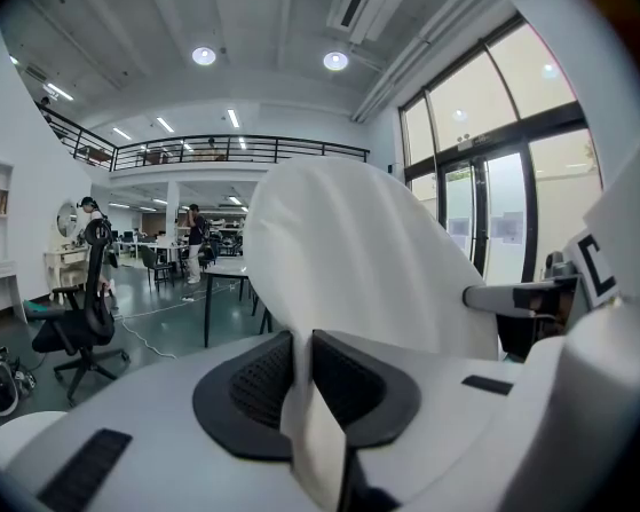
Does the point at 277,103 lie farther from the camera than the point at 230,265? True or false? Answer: True.
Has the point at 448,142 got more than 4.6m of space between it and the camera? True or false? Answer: False.
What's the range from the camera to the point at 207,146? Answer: Roughly 3.41m.
